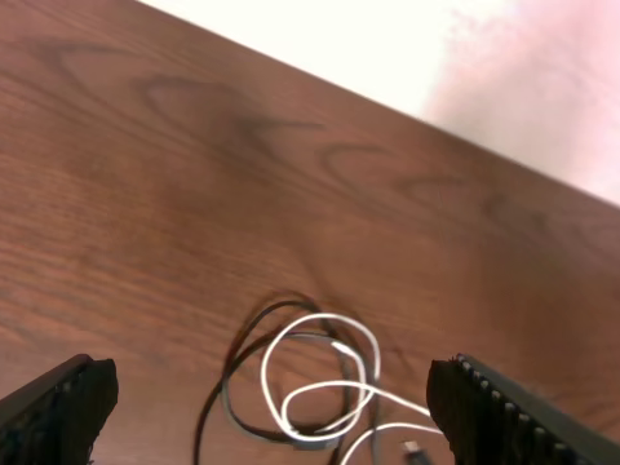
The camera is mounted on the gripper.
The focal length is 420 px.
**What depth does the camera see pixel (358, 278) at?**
Looks like 44.5 centimetres.

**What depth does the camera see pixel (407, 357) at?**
Looks like 44.4 centimetres.

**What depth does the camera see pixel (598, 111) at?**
Looks like 51.5 centimetres.

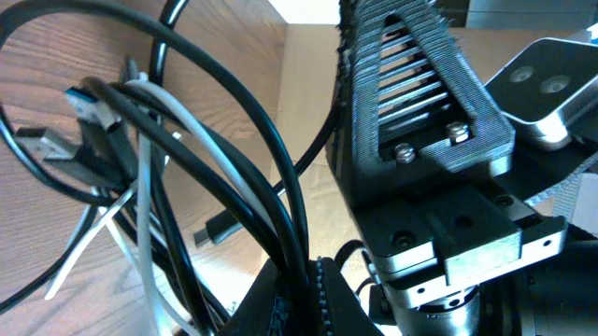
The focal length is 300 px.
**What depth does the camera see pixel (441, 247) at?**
Looks like 10.2 centimetres.

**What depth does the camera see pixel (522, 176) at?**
Looks like 13.5 centimetres.

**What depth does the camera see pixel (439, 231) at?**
Looks like 10.6 centimetres.

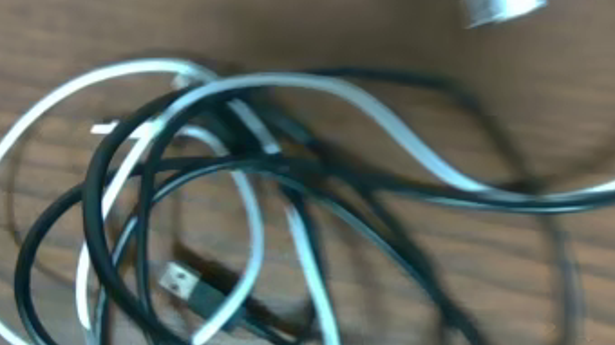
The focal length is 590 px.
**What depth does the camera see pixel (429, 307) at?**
Looks like 22.6 centimetres.

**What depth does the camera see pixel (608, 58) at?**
Looks like 24.0 centimetres.

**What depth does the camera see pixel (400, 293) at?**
Looks like 22.6 centimetres.

